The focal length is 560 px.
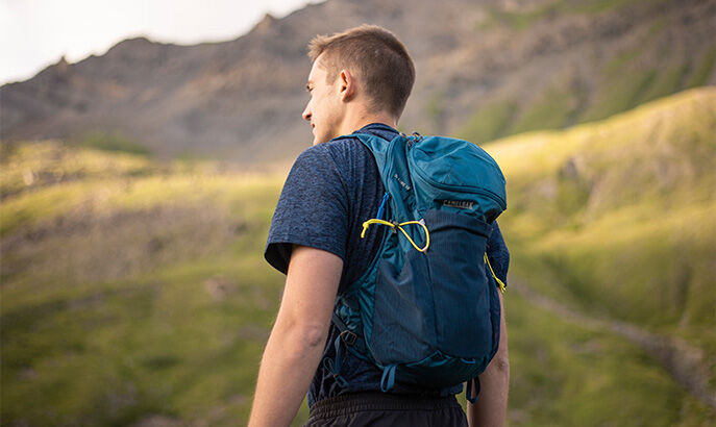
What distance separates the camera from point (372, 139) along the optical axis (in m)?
3.04

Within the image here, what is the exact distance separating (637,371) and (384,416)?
57.6 metres

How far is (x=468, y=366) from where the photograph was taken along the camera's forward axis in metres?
2.72

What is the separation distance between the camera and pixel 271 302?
2376 inches

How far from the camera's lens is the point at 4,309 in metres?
62.0

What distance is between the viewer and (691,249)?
3039 inches

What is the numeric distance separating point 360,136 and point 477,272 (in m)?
0.97

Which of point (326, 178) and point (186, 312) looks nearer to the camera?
point (326, 178)

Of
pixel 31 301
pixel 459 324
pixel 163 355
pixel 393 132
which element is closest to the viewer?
pixel 459 324

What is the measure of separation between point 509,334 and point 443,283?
195 ft

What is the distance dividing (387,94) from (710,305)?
78378mm

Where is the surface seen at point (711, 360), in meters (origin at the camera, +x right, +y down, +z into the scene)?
(34.79, 14.52, 54.97)

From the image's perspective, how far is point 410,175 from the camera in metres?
2.88

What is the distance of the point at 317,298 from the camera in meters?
2.56

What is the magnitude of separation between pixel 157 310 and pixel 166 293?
3.67 meters

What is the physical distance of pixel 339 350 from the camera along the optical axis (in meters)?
2.91

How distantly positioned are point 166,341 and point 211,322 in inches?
180

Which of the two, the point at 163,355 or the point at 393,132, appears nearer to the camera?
the point at 393,132

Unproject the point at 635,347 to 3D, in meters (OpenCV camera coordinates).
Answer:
(28.87, 13.94, 58.12)

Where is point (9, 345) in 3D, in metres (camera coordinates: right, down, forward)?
(-32.95, 12.48, 52.84)

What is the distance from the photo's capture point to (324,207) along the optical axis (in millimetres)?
2707

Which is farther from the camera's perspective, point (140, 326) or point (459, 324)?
point (140, 326)

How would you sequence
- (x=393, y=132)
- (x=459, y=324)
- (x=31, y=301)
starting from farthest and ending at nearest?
(x=31, y=301) → (x=393, y=132) → (x=459, y=324)
